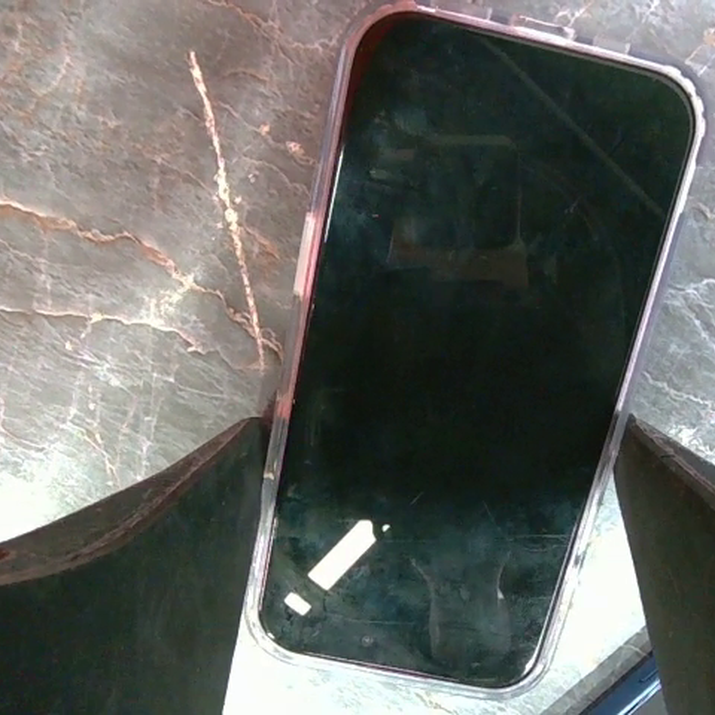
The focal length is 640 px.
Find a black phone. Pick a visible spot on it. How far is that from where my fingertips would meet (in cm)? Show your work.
Where the fingertips would meet: pixel (441, 435), depth ~ 14.9 cm
Black phone: pixel (511, 148), depth ~ 13.0 cm
Ahead = object depth - fingertip depth = 13.0 - 14.9 = -1.9 cm
Right of the fingertips ~ 1.4 cm
Down from the fingertips ~ -6.0 cm
Total distance = sqrt(ahead**2 + right**2 + down**2) = sqrt((-1.9)**2 + 1.4**2 + (-6.0)**2) = 6.4 cm
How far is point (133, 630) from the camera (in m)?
0.085
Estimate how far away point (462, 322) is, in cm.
13.9
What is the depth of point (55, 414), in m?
0.152
